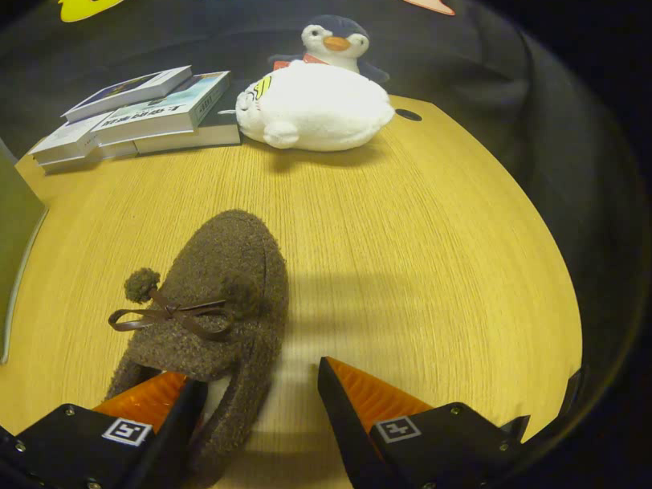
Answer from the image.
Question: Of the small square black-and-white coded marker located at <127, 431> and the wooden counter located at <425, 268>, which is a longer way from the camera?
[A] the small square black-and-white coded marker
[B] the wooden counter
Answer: B

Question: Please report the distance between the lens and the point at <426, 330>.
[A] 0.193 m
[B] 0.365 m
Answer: A

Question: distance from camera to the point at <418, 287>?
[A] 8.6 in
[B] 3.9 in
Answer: A

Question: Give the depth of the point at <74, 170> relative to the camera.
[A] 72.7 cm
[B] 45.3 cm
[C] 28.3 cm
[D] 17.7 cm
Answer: C

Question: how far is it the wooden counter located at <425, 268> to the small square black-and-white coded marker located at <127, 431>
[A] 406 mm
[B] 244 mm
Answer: B

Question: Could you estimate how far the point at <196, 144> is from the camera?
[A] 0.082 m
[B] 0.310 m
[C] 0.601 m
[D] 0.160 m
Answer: B

